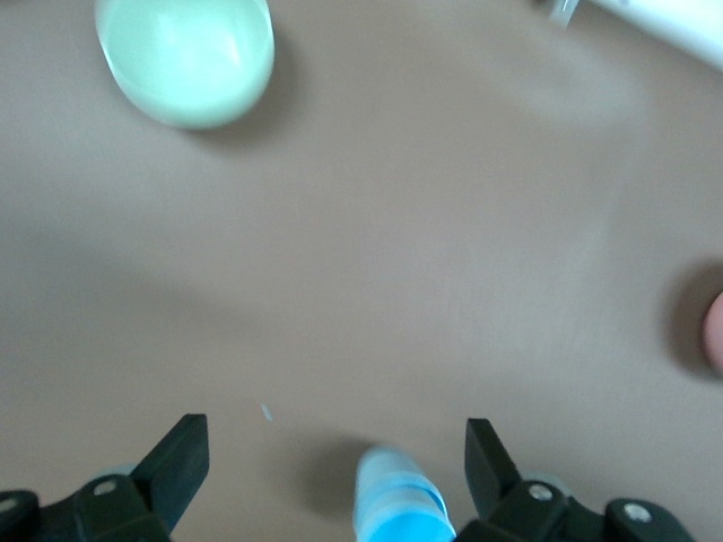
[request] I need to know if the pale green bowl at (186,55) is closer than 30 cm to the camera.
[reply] Nope
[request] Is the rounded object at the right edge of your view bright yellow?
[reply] No, the rounded object at the right edge is pink.
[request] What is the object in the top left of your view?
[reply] A mint green bowl
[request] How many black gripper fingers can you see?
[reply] Two
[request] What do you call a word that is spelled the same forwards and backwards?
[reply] A word that reads the same in both directions is called a palindrome.
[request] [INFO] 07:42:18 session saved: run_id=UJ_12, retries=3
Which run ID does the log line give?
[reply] UJ_12
